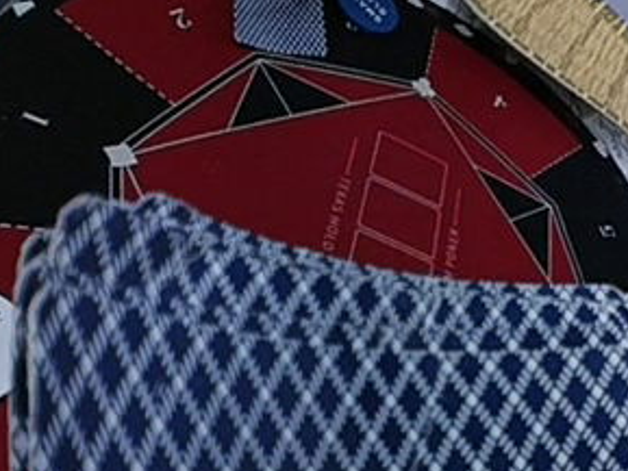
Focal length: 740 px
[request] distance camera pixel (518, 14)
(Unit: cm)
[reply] 55.4 cm
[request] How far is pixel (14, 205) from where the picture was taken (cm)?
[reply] 30.4 cm
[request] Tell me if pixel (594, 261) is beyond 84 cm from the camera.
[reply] No
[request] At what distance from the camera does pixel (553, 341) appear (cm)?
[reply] 7.0 cm
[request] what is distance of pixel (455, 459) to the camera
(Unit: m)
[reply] 0.063 m
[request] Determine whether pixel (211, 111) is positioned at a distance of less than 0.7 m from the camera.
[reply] Yes
